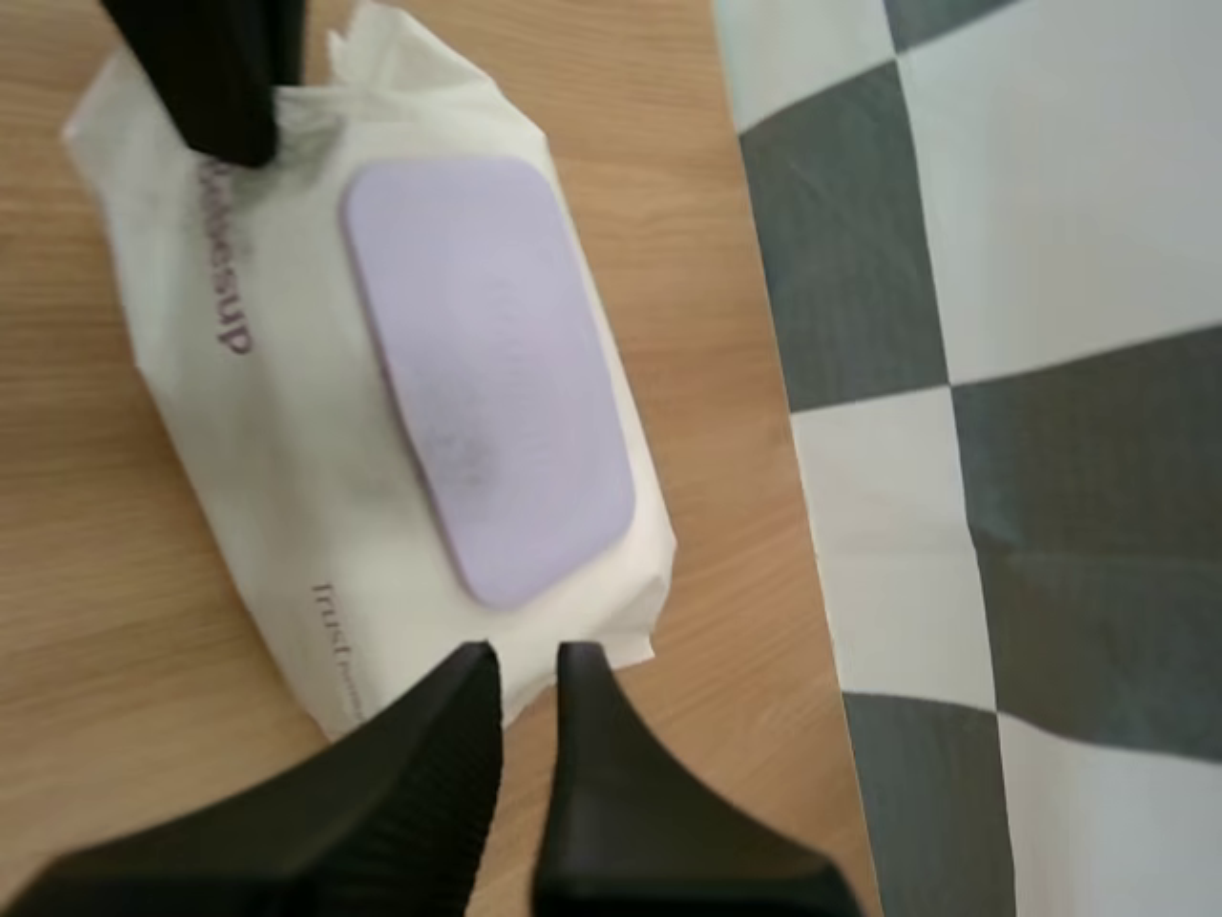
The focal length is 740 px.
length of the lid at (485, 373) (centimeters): 11
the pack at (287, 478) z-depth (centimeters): 18
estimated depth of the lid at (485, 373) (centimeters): 19
